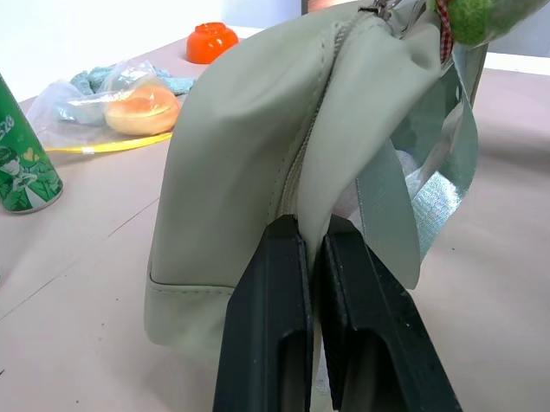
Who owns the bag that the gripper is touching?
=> The photo can't tell me who owns the bag.
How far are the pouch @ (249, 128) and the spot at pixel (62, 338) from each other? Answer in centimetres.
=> 20.6
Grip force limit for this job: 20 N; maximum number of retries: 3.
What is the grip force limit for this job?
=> 20 N
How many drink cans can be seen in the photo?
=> There is one drink can in view.
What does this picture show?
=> A black two-fingered gripper is pinching the edge of a pale green zippered bag on a light tabletop, with a green can, a clear plastic bag holding a rounded orange-brown item, and a small orange object behind it.
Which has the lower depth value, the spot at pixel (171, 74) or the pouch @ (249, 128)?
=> pouch @ (249, 128)
